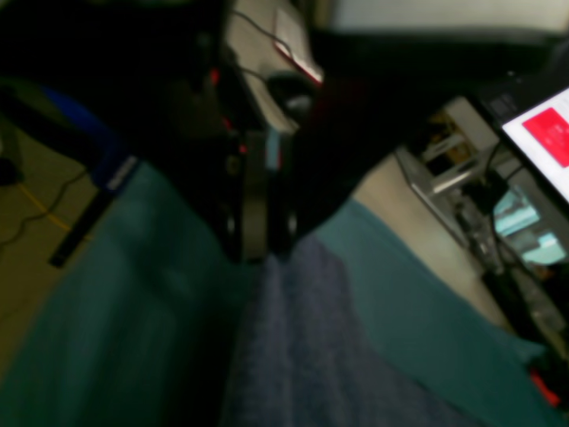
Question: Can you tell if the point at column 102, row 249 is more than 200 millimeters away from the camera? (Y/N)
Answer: N

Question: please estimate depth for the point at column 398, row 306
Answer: 290 millimeters

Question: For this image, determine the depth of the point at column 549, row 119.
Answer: 658 millimeters

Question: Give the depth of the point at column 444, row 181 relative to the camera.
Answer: 830 millimeters

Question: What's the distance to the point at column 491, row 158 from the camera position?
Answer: 777 millimeters

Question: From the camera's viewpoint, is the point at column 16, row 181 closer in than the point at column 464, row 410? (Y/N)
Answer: N

